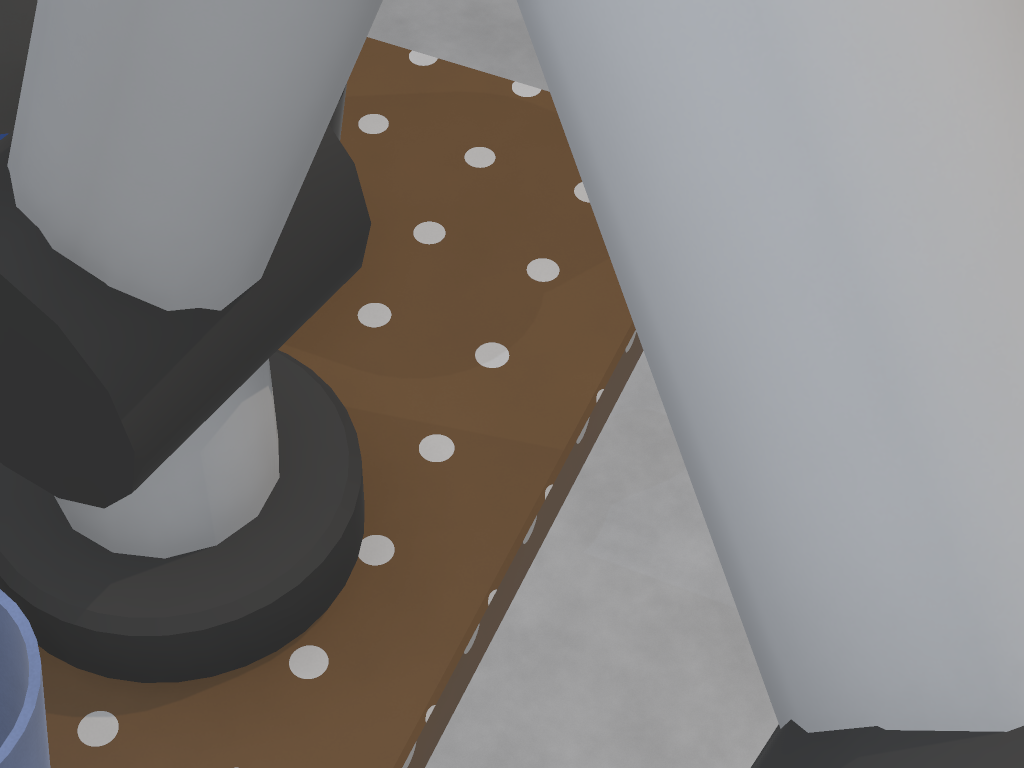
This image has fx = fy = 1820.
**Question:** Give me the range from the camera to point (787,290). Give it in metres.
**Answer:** Roughly 0.243 metres

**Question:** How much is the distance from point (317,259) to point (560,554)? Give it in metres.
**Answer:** Roughly 0.971 metres

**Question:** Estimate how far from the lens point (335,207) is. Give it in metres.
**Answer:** Roughly 0.515 metres

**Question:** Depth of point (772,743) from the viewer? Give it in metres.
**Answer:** Roughly 0.280 metres

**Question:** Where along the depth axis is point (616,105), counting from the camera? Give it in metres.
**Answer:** Roughly 0.251 metres

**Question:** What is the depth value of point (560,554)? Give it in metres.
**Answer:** Roughly 1.466 metres

